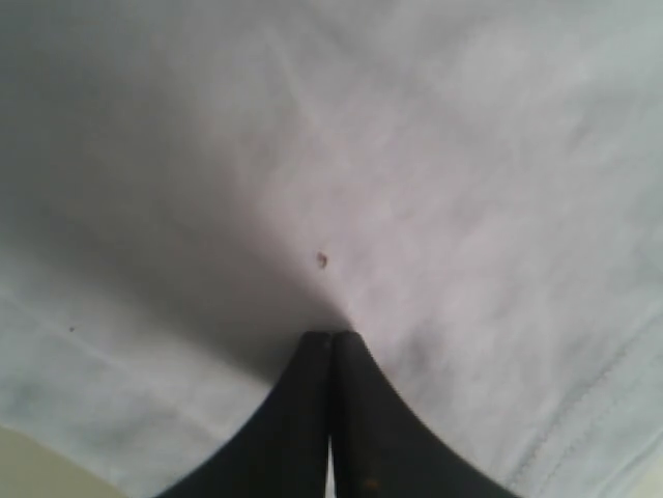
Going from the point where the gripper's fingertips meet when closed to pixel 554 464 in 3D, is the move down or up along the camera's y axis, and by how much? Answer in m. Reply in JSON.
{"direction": "down", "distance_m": 0.030}

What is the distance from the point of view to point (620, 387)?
129mm

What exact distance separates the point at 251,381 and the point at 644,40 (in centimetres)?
11.3

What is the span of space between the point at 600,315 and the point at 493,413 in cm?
3.6

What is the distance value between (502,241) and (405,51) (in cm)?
4.8

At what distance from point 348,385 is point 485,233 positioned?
4.9 centimetres

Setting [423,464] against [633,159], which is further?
[633,159]

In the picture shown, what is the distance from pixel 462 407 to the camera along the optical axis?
0.129m

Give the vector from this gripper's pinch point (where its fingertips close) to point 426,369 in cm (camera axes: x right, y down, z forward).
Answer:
(2.4, 0.2, 0.5)

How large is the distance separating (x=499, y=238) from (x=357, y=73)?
0.162 feet

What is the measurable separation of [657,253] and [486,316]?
0.042m

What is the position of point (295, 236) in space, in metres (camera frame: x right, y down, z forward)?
(-0.008, 0.001, 0.112)

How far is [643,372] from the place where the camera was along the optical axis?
0.418ft

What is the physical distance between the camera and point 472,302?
4.79 inches

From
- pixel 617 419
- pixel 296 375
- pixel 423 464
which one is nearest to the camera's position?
pixel 423 464

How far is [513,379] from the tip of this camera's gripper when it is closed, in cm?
4.7

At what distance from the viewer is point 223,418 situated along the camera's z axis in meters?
0.115

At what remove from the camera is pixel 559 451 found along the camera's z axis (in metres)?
0.135

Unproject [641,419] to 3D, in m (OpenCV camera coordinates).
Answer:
(0.080, 0.048, 0.132)

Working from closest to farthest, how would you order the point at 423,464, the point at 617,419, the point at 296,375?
the point at 423,464, the point at 296,375, the point at 617,419

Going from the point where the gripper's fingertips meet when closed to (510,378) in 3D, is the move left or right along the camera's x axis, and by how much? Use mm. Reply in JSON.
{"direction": "right", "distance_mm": 45}

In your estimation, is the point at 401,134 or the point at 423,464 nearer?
the point at 423,464

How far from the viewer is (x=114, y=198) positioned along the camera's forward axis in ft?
0.336

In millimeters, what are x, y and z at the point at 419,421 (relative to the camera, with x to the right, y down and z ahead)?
(14, 30, 81)

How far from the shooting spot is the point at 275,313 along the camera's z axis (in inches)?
4.48

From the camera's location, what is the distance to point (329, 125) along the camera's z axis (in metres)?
0.106
